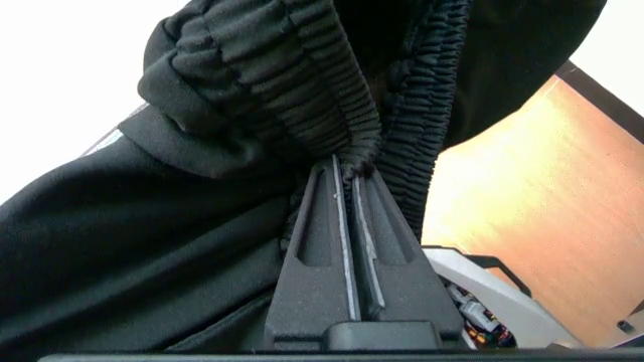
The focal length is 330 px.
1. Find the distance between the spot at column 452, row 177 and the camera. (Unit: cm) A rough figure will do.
About 127 centimeters.
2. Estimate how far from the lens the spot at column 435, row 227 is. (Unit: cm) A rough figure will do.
Its depth is about 124 centimeters.
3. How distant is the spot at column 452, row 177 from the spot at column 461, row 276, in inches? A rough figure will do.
Straight line: 18 inches.
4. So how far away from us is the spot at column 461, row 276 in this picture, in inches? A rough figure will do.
The depth is 36 inches.
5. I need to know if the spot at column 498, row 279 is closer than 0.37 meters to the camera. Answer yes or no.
No.
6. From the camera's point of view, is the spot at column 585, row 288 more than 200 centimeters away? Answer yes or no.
No.
